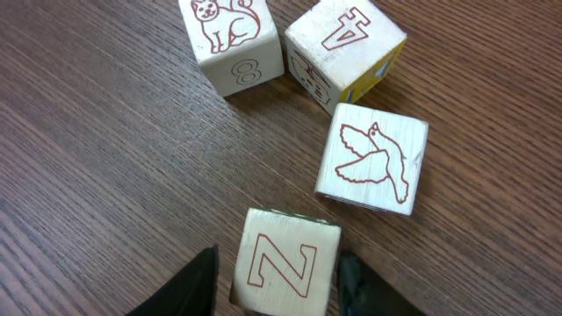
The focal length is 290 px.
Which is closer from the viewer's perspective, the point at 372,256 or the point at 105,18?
the point at 372,256

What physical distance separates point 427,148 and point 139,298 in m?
0.135

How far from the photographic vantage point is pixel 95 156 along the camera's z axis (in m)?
0.131

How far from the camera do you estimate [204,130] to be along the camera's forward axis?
12.7 centimetres

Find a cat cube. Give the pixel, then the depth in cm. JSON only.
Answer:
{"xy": [230, 43], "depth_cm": 9.9}

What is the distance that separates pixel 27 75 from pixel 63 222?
3.05 inches

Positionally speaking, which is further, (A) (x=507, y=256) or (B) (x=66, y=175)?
(B) (x=66, y=175)

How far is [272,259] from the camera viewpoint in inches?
3.40

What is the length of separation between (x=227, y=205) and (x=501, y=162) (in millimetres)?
112

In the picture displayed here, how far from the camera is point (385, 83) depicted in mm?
122

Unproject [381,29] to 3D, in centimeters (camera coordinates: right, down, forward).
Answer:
(3.4, -4.3, 9.4)

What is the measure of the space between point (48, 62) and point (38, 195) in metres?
0.066

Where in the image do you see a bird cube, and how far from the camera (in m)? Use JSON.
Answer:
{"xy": [371, 158], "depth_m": 0.088}

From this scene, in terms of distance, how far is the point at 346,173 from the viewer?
89 millimetres

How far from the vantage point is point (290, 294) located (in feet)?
0.276

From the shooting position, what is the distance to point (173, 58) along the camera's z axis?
13.5cm

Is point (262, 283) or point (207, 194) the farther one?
point (207, 194)

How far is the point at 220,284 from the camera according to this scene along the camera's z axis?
11.6cm

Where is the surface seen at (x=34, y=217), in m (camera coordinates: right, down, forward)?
(-0.112, 0.027, 0.129)
